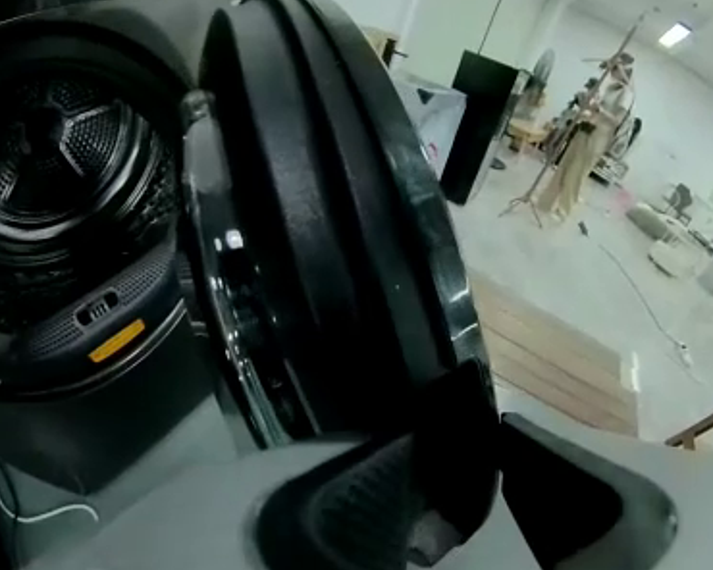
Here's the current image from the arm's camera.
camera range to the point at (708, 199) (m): 2.496
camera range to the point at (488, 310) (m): 1.177
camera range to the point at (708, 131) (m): 2.082
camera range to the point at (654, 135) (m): 2.769
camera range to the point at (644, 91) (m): 2.572
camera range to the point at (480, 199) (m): 2.236
